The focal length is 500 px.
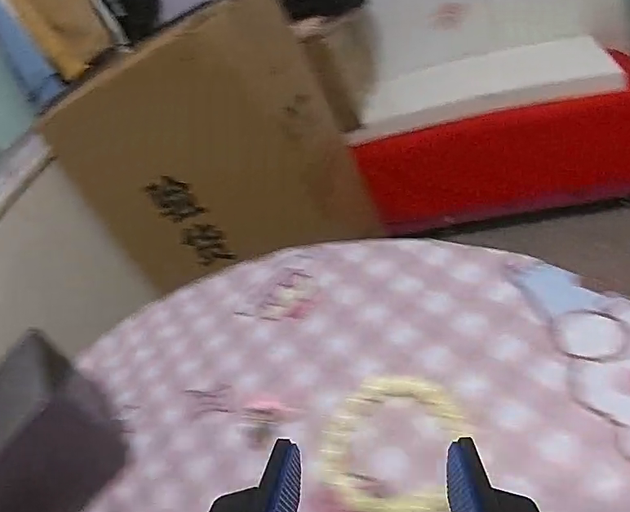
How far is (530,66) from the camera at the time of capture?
112.3 centimetres

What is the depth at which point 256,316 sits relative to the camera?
0.306 meters

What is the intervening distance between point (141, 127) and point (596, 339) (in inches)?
32.07

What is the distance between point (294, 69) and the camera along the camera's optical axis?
960 millimetres

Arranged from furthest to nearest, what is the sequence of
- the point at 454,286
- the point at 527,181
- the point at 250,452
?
1. the point at 527,181
2. the point at 454,286
3. the point at 250,452

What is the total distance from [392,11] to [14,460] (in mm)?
1380

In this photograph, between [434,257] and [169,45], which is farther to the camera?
[169,45]

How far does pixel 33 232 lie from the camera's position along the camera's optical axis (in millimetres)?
883

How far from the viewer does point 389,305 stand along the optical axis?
0.262 metres

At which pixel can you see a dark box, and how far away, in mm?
[21, 458], 221 mm

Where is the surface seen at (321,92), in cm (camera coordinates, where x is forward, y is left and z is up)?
(105.6, -0.7, 35.4)

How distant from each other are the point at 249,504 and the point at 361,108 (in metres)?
1.227

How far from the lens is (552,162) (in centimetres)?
108.7

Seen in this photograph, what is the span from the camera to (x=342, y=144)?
112.5 cm

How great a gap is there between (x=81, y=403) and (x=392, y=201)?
1.084m

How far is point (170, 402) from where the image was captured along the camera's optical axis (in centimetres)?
28.4

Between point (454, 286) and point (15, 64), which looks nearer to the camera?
point (454, 286)

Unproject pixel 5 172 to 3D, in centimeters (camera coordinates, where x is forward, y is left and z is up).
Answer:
(94.2, 67.5, 20.1)
